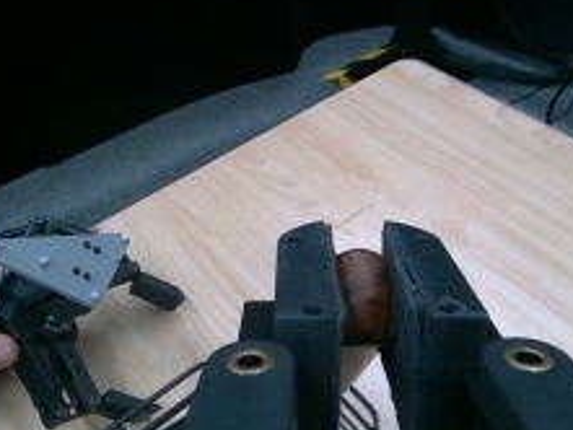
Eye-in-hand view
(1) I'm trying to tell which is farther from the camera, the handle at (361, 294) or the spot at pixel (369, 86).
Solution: The spot at pixel (369, 86) is further away.
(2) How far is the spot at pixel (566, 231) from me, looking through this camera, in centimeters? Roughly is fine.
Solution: 47cm.
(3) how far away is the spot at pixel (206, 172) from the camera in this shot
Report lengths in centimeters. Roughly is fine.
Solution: Its depth is about 57cm.
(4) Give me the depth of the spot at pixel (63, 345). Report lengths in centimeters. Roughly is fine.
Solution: Somewhere near 37cm.
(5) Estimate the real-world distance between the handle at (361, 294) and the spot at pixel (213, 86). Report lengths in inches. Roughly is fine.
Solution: I get 62in.
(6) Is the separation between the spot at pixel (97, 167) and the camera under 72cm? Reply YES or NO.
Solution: NO
